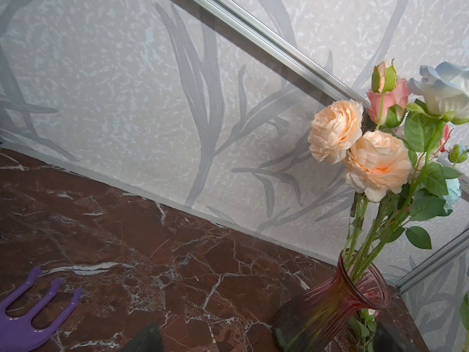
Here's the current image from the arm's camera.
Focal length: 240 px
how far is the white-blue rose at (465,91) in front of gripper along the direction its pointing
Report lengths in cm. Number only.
19.5
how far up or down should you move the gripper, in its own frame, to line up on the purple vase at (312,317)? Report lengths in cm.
down 27.8
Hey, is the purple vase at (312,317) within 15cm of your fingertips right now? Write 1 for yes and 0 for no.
0
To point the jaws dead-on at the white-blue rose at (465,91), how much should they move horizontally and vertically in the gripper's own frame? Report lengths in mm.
right 197, up 69
